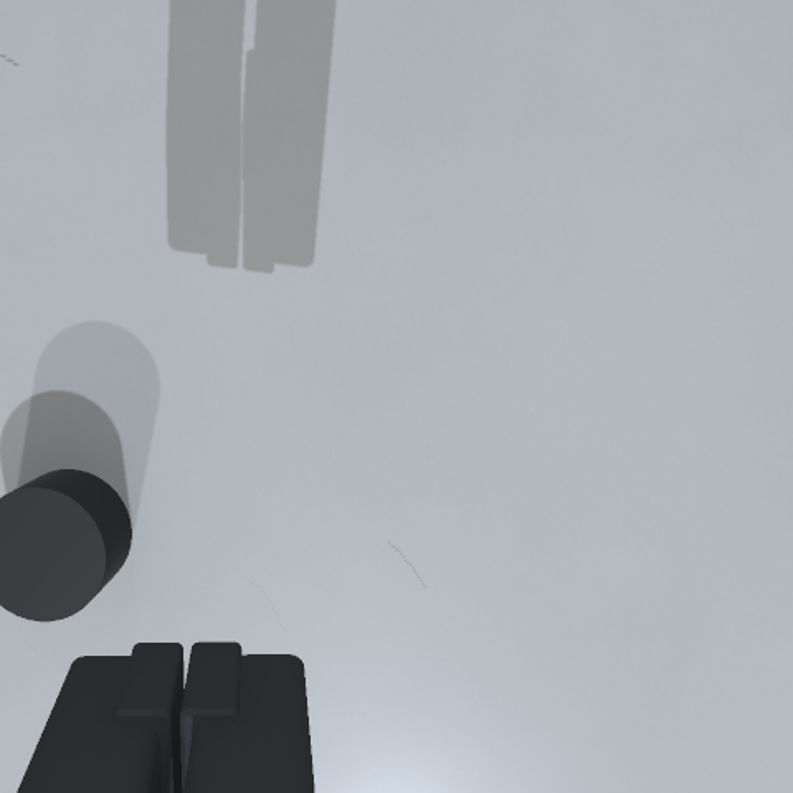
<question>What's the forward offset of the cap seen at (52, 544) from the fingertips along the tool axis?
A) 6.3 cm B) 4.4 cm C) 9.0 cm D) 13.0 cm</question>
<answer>A) 6.3 cm</answer>
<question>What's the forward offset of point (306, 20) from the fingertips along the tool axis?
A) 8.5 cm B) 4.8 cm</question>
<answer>A) 8.5 cm</answer>
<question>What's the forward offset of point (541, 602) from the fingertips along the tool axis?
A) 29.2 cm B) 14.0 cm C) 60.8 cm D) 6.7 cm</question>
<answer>D) 6.7 cm</answer>
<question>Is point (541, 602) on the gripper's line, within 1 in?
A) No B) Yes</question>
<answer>A) No</answer>
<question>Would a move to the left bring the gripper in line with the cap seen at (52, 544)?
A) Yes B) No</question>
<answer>A) Yes</answer>
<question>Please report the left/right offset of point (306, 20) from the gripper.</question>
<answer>1.8 cm to the right</answer>
